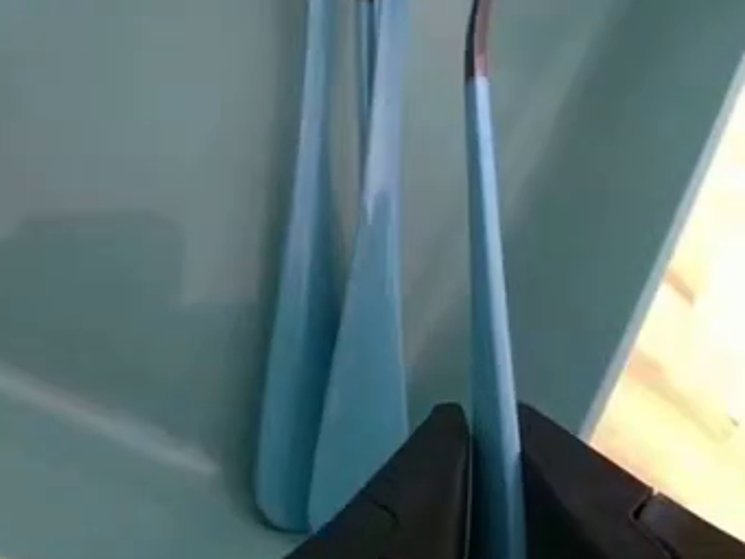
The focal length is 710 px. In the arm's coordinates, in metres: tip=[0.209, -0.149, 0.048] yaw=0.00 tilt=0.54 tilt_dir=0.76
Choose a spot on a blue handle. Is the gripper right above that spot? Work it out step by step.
Blue handle: pixel (490, 424)
Going straight down, the gripper lands at: (388, 392)
Error right in the picture ≈ -0.010 m (measured parallel to the ground, though from here the point appears right of the landing spot)
Error up in the picture ≈ 0.004 m
Picture right, in the arm's axes = (cos(yaw), sin(yaw)) = (cos(0.00), sin(0.00)) = (1.000, 0.000)
Picture up, in the arm's axes = (-sin(yaw), cos(yaw)) = (0.000, 1.000)
Move = error right × picture right + error up × picture up = -0.010 × (1.000, 0.000) + 0.004 × (0.000, 1.000) = (-0.010, 0.004) m
Target = tip + move = (0.209, -0.149) + (-0.010, 0.004) = (0.199, -0.145) m
Length of the move = √((-0.010)² + 0.004²) = 0.011 m
Lined up (within 0.02 m)? 0.011 < 0.02, so yes
